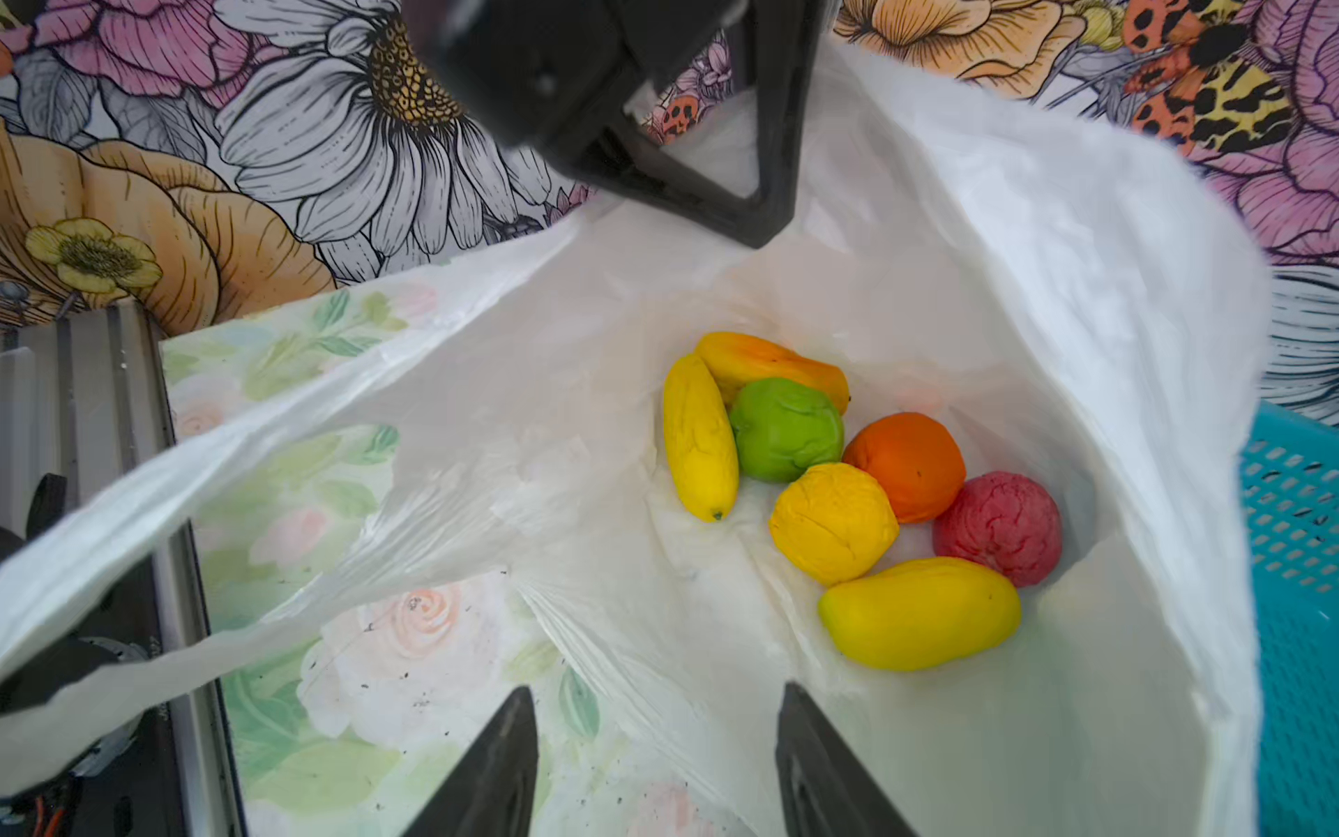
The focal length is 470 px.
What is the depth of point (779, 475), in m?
0.323
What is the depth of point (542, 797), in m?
0.236
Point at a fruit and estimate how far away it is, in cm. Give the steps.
Location: (921, 612)
Opposite edges: (832, 640), (1013, 586)
Apparent size = √((1013 - 832)² + (640 - 586)²) = 189 px
Physical size ≈ 11.0 cm
Depth = focal length · physical size / apparent size = 470 · 11.0 / 189 = 27.4 cm
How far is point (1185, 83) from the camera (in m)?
0.372
